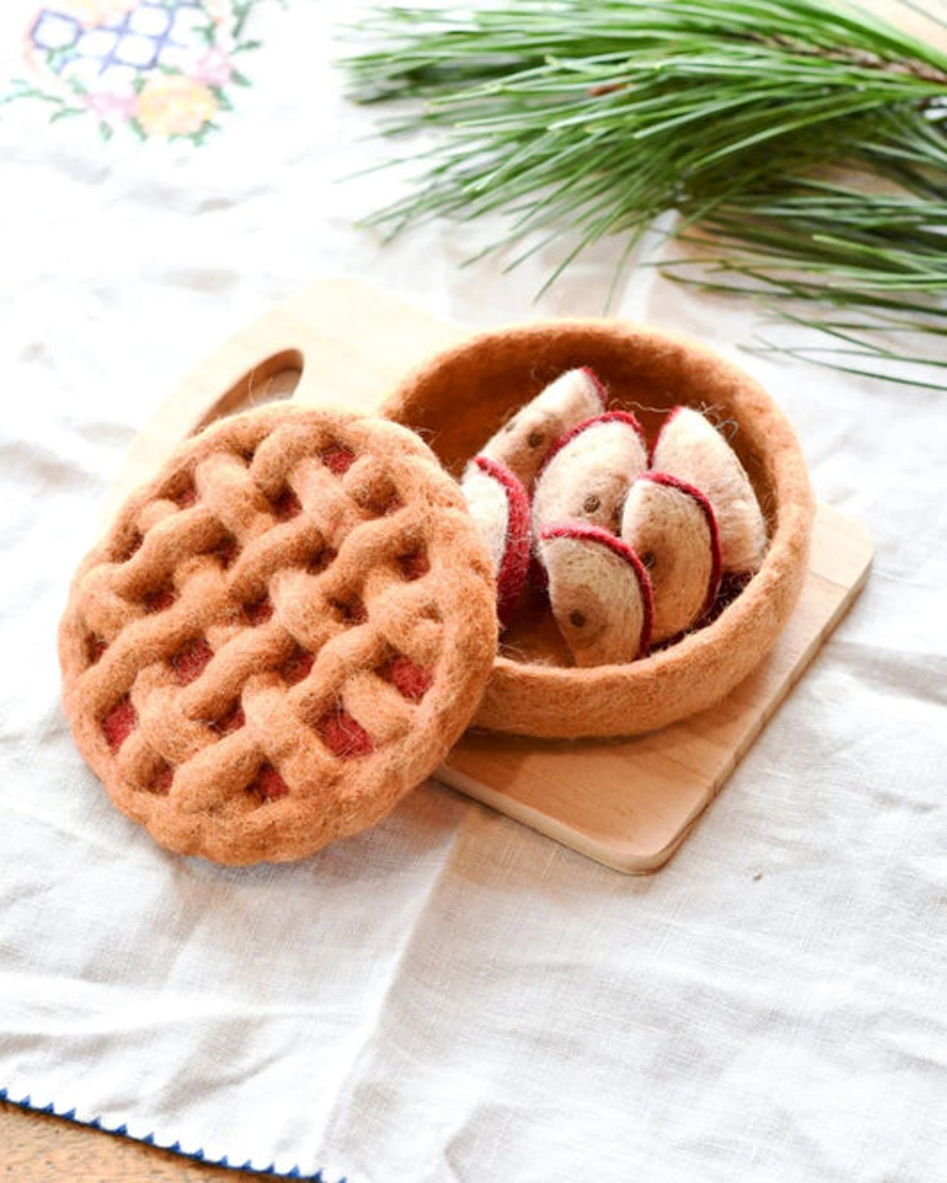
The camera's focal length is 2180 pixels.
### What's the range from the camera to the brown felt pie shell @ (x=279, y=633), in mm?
698 millimetres

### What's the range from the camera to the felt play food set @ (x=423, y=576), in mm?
695 millimetres

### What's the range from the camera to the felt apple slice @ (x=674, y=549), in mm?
717 millimetres

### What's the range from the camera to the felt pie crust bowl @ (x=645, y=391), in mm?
795 millimetres

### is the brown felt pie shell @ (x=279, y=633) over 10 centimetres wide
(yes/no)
Yes

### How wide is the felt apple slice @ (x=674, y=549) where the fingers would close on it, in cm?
2.7 centimetres

